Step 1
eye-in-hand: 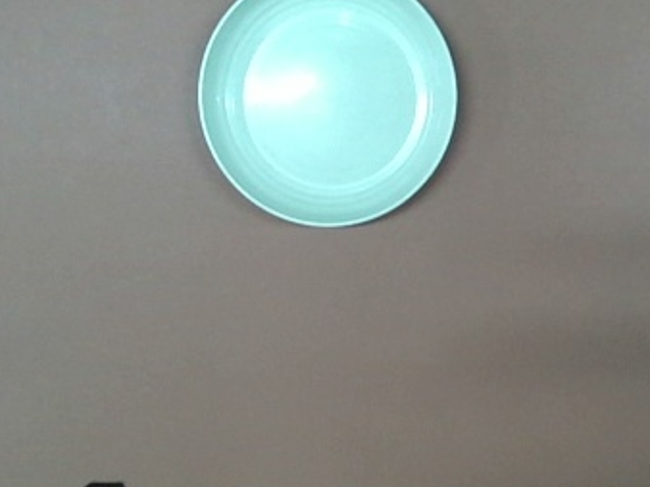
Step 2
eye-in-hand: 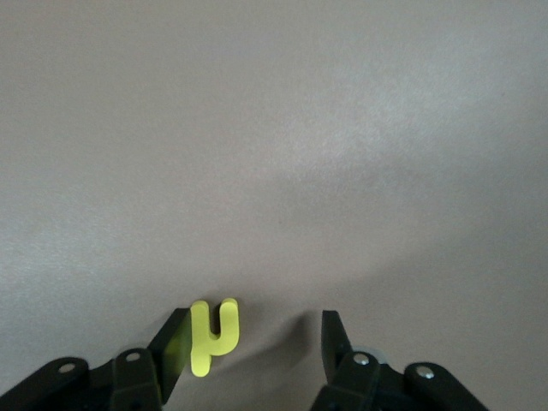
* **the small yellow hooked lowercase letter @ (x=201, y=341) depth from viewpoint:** 15.6 cm
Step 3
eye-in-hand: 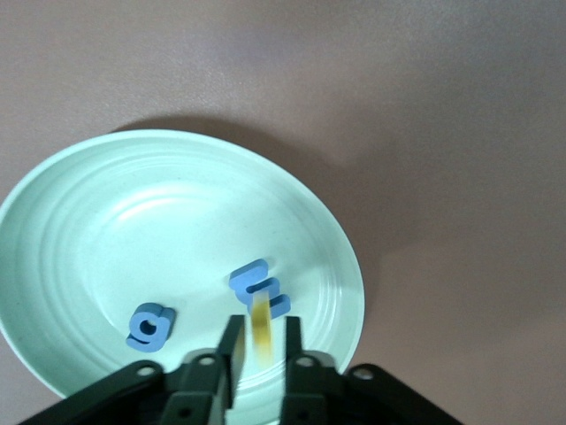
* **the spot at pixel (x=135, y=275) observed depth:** 20.0 cm
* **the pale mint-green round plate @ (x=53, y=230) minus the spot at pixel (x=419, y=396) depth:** 8.4 cm
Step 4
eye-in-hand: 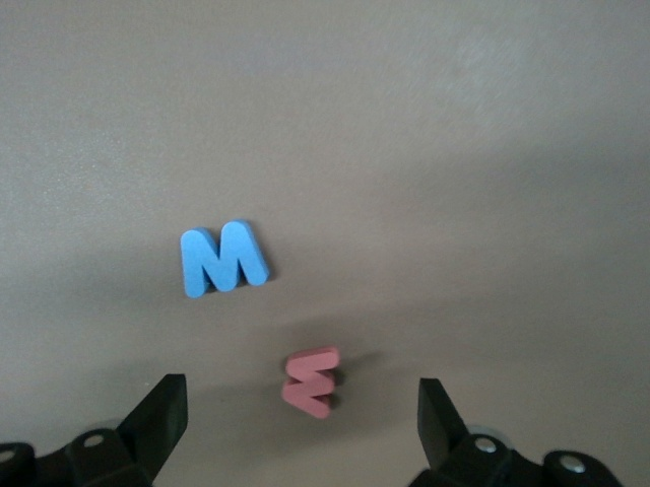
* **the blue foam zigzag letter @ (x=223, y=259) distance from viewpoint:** 17.6 cm
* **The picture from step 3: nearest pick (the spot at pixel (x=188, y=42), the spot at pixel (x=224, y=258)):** the spot at pixel (x=188, y=42)
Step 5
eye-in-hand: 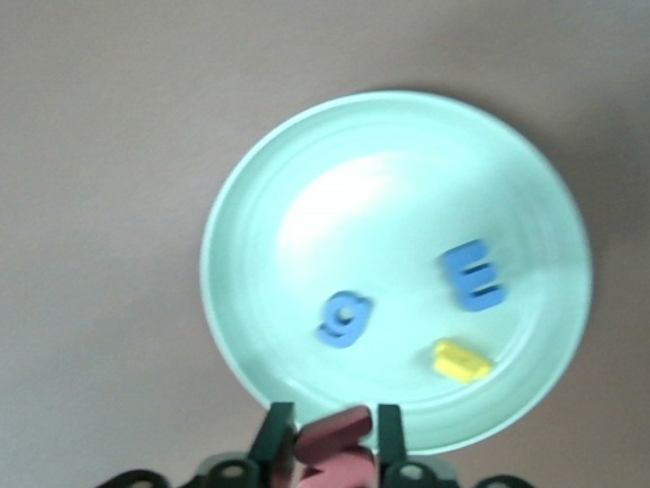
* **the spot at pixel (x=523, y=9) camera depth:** 23.8 cm
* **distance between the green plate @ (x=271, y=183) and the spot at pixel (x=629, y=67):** 18.7 cm
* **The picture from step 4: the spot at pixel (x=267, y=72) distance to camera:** 16.7 cm
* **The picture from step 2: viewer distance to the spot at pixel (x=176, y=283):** 16.2 cm
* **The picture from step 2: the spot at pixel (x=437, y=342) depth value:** 17.4 cm
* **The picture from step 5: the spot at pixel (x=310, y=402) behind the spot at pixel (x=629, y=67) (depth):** 7.1 cm
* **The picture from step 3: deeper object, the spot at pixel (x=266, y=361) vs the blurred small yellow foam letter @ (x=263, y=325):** the spot at pixel (x=266, y=361)
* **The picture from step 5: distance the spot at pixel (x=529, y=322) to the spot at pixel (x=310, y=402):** 13.6 cm
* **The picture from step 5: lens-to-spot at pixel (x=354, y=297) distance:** 28.8 cm
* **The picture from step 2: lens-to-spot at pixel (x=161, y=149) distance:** 16.4 cm
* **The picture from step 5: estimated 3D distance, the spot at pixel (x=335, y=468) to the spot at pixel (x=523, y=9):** 21.9 cm
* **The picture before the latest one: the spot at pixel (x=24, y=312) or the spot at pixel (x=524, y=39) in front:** the spot at pixel (x=524, y=39)
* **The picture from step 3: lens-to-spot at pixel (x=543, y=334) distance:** 22.3 cm
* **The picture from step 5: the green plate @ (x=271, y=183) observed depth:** 27.5 cm
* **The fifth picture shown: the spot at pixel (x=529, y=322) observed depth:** 26.8 cm
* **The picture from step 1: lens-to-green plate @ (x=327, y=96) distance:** 59.6 cm
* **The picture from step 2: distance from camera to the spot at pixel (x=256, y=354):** 16.4 cm
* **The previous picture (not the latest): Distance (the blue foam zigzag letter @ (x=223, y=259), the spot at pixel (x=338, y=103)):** 8.5 cm
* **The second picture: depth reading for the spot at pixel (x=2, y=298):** 15.3 cm
